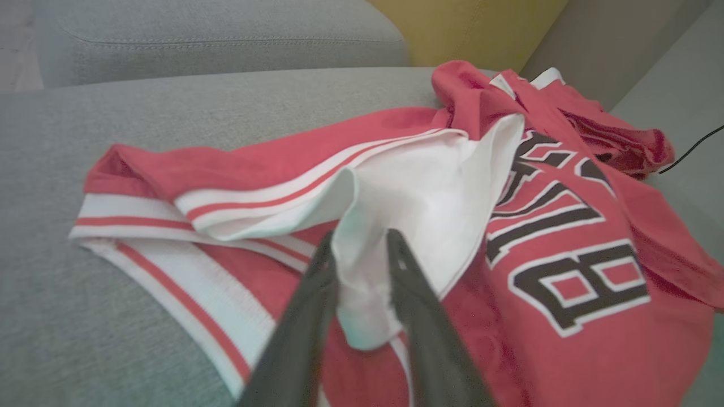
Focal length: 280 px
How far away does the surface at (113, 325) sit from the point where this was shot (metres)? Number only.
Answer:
0.087
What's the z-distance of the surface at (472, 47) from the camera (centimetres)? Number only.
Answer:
53.5
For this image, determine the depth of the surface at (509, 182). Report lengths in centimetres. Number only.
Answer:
12.8
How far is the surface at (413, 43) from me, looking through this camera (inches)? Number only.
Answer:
22.9
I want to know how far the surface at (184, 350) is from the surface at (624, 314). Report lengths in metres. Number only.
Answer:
0.145
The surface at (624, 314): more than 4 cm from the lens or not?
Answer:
yes
